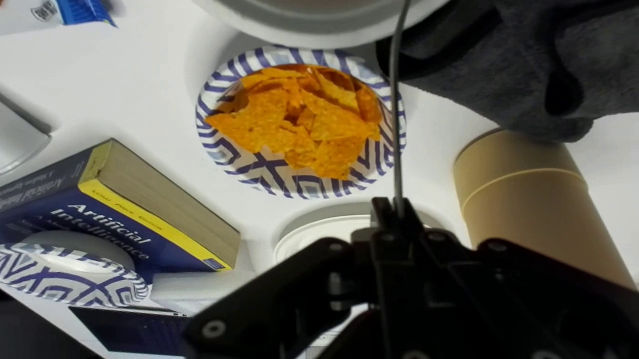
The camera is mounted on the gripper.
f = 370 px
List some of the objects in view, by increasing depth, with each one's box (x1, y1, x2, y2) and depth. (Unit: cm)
- dark gray cloth: [399, 0, 639, 142]; 21.4 cm
- orange tortilla chip: [315, 69, 359, 113]; 24.4 cm
- orange tortilla chip: [261, 67, 306, 78]; 24.6 cm
- orange tortilla chip: [240, 73, 270, 90]; 24.9 cm
- orange tortilla chip: [356, 84, 382, 123]; 25.0 cm
- orange tortilla chip: [232, 89, 249, 112]; 25.6 cm
- orange tortilla chip: [302, 90, 370, 141]; 26.6 cm
- tan cylindrical container: [454, 131, 636, 290]; 26.7 cm
- orange tortilla chip: [206, 114, 263, 153]; 26.8 cm
- orange tortilla chip: [297, 107, 316, 133]; 27.8 cm
- white cup: [0, 102, 50, 175]; 28.4 cm
- orange tortilla chip: [312, 137, 366, 180]; 28.9 cm
- orange tortilla chip: [285, 126, 317, 170]; 29.7 cm
- blue textbook: [0, 140, 240, 283]; 30.4 cm
- blue patterned paper bowl: [196, 46, 393, 199]; 31.0 cm
- blue patterned paper bowl: [0, 243, 149, 307]; 42.6 cm

